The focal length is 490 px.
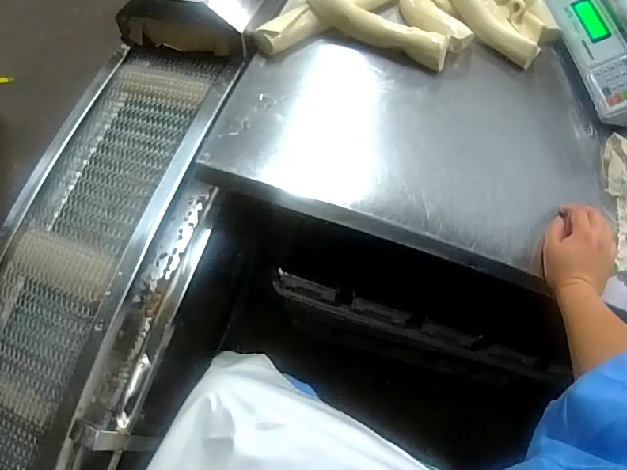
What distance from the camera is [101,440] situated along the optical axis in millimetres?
481

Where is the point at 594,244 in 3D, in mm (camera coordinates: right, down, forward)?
(331, 6, 502)

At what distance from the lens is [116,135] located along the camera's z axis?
614 mm

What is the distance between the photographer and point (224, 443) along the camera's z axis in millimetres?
558

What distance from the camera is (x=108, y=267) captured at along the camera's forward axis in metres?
0.524

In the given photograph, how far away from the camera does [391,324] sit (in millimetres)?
697

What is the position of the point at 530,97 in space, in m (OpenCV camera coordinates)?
(0.333, -0.213, 0.672)

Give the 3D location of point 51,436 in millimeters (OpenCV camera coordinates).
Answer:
(-283, 216, 439)

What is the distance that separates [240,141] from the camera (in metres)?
0.595

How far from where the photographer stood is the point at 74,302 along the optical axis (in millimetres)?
505

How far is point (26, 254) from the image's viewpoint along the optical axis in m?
0.531

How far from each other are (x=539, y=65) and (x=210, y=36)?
516mm

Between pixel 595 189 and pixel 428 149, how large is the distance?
0.841 ft

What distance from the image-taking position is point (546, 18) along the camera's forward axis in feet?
2.294

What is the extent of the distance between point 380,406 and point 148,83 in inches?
39.49

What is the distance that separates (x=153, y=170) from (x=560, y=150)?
558 mm
